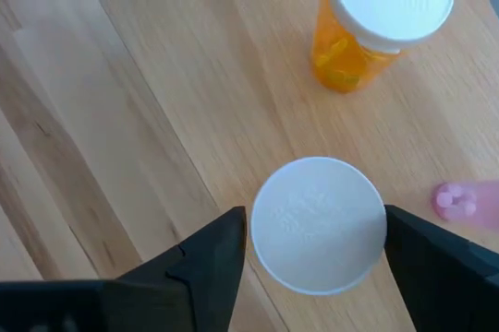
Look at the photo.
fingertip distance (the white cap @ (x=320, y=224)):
1.3 in
